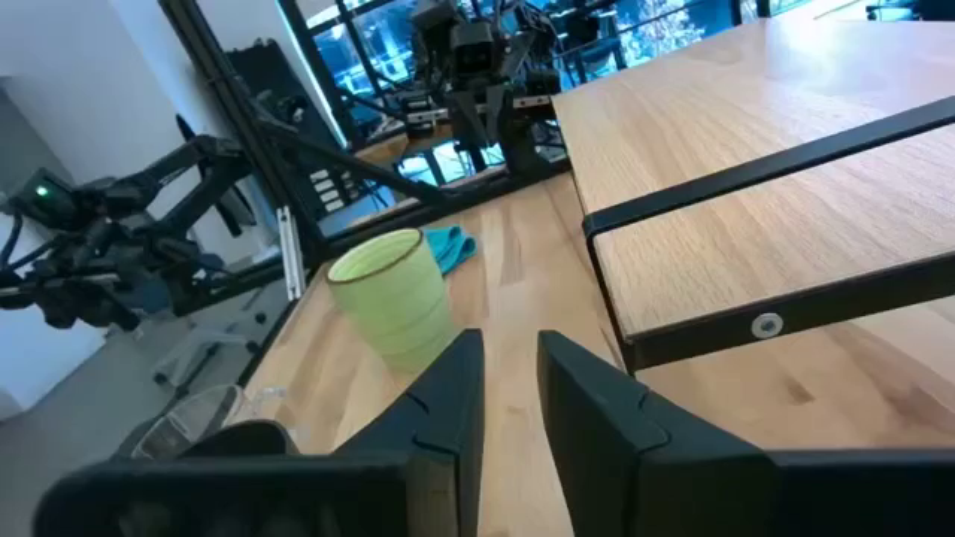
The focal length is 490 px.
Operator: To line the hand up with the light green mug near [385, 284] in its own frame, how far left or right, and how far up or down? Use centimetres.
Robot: 7.9 cm left, 8.4 cm down.
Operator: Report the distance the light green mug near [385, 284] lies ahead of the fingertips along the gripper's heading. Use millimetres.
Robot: 244 mm.
